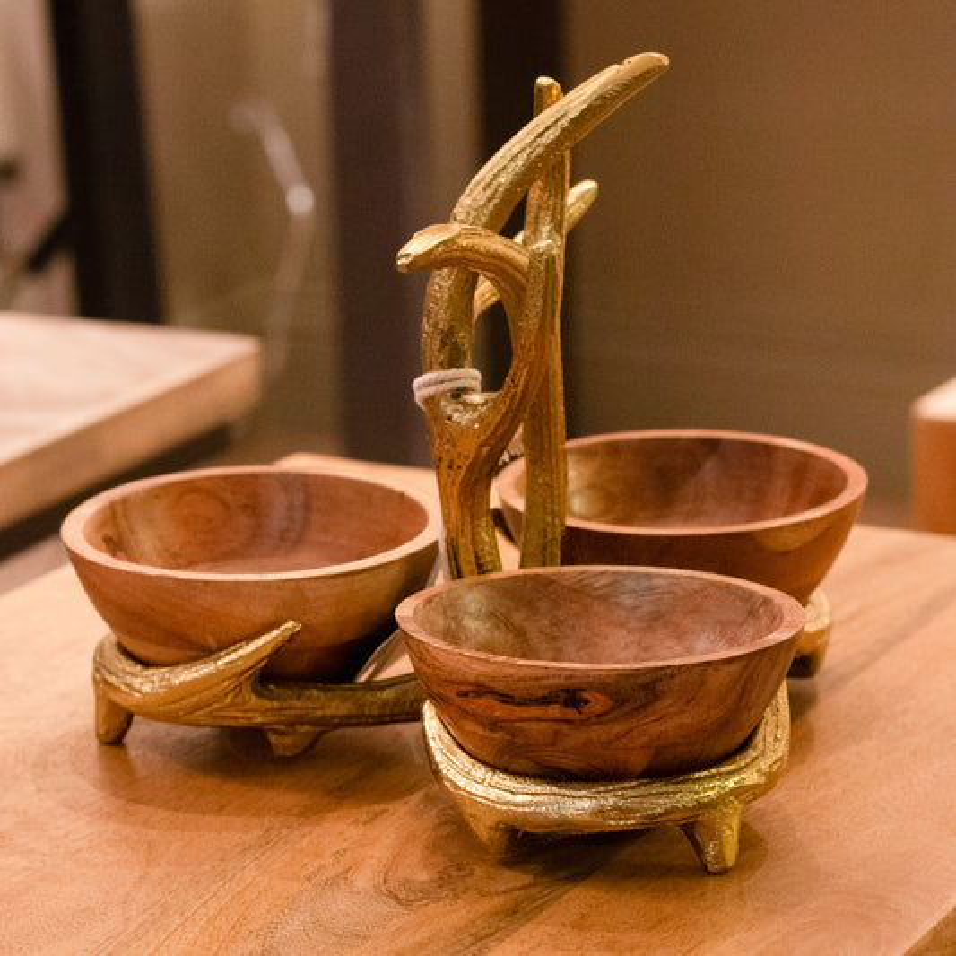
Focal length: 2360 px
Between the gold antler stand at [542, 420] and the wooden bowl at [601, 666], the one more in the foreground is the wooden bowl.
The range from the camera to the wooden bowl rim at [556, 666] is 77.4 cm.
The image puts the gold foot of stand at [616, 800] at a depth of 80.3 cm.
The spot at [117, 542] is at a depth of 95.0 cm.
The segment joining the wooden bowl rim at [556, 666] and the gold antler stand at [542, 420] has a length of 15.7 cm.
The distance from the camera to the spot at [635, 635] comes out to 86.9 cm.
